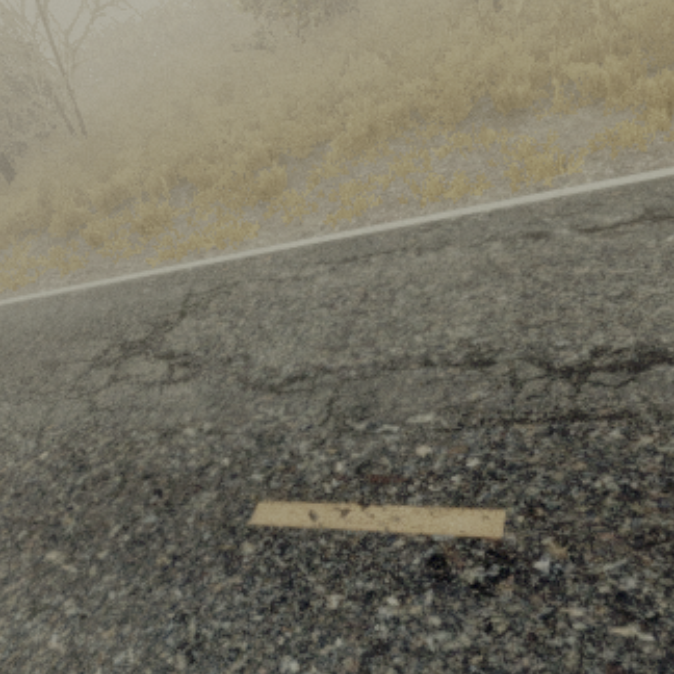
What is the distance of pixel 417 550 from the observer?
3.56m

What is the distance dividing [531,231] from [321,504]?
3.06 metres

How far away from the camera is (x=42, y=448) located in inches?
218

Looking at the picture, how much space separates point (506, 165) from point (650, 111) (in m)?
1.37

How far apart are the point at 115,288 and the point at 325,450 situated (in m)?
4.75

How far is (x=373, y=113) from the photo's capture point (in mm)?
9062

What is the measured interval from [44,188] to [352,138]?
7.14 m

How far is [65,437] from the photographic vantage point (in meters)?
5.55

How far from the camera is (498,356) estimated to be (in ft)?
15.0

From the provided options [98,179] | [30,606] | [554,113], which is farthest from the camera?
[98,179]

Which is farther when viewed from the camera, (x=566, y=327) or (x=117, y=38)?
(x=117, y=38)

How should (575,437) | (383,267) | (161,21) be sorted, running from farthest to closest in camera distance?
(161,21), (383,267), (575,437)

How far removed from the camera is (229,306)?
6.50m

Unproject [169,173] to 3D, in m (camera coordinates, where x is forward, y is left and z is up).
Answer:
(10.99, 2.86, 2.76)

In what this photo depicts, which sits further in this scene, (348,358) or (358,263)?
(358,263)

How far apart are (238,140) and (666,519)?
31.9ft

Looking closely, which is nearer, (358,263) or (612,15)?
(358,263)

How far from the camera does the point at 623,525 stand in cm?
332

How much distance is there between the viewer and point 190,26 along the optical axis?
76.6 feet

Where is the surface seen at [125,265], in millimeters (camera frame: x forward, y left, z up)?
(8953, 2959, 1002)

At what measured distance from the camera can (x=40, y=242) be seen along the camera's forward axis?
11.4 m

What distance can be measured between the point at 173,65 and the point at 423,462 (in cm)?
1876

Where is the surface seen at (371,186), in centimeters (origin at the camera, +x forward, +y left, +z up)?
(799, -36, 178)
